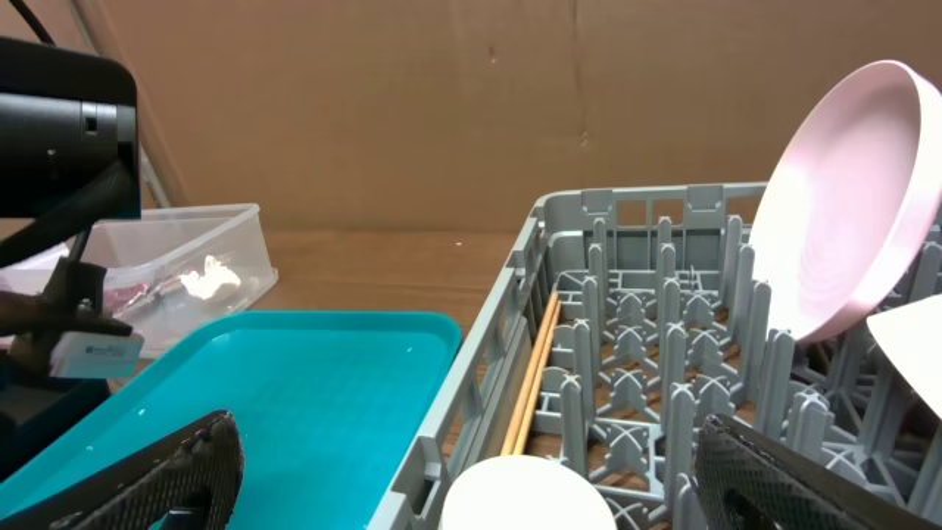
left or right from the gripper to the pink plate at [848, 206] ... right
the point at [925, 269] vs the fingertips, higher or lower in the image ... higher
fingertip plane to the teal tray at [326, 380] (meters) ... 0.269
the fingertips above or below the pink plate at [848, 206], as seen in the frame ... below
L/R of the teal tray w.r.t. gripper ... left
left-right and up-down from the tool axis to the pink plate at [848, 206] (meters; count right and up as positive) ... [0.245, -0.022]
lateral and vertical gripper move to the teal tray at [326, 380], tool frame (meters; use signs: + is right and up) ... [-0.126, -0.199]
